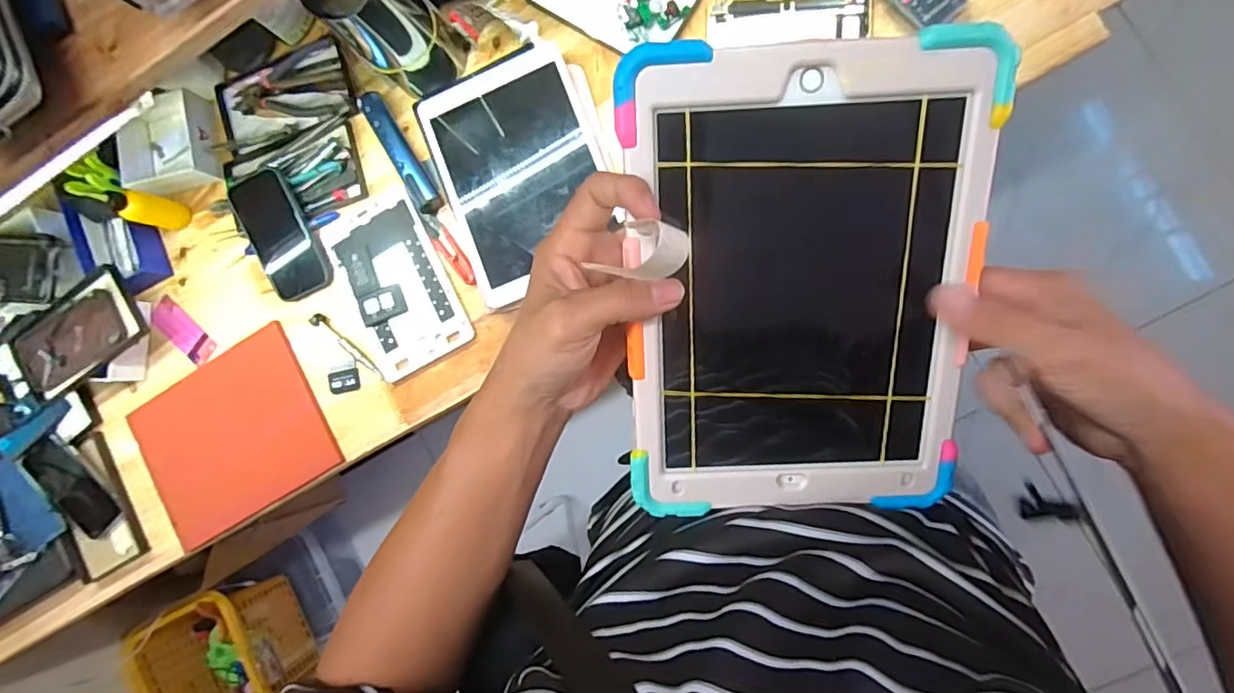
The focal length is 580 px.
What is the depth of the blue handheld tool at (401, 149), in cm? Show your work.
Edge pixels: (366, 91), (435, 214)
Physical span across the view ≈ 16.4 cm
Span in the image = √((435 − 366)² + (214 − 91)²) = 141 px
Distance from the camera = focal length × physical span / span in the image = 580 × 16.4 / 141 = 67.5 cm
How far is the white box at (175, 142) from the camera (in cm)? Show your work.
Edge pixels: (116, 141), (218, 141)
Physical span across the view ≈ 12.7 cm
Span in the image = 218 − 116 = 102 px
Distance from the camera = focal length × physical span / span in the image = 580 × 12.7 / 102 = 72.2 cm
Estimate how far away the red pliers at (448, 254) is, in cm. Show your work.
Edge pixels: (424, 214), (474, 286)
Physical span across the view ≈ 10.3 cm
Span in the image = √((474 − 424)² + (286 − 214)²) = 88 px
Distance from the camera = focal length × physical span / span in the image = 580 × 10.3 / 88 = 67.9 cm
